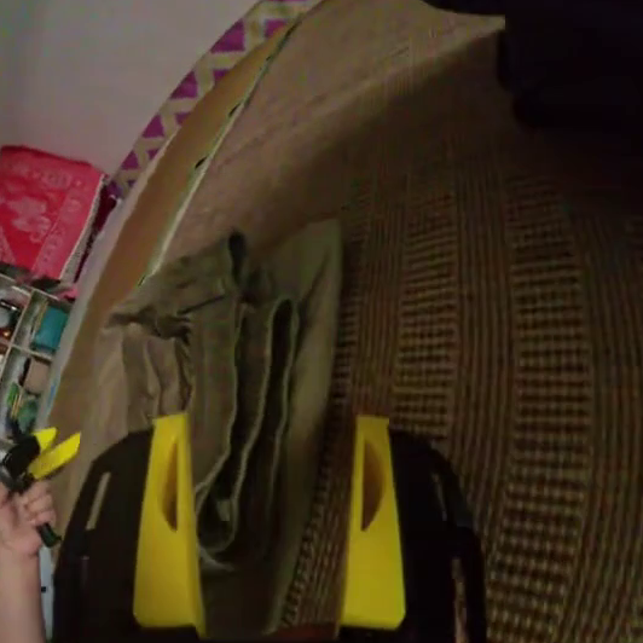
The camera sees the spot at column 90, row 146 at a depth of 204 centimetres.
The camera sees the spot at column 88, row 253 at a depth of 228 centimetres.
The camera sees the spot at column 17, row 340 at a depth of 206 centimetres.
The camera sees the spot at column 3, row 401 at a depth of 193 centimetres.
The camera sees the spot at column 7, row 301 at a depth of 201 centimetres.
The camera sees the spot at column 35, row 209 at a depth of 198 centimetres.
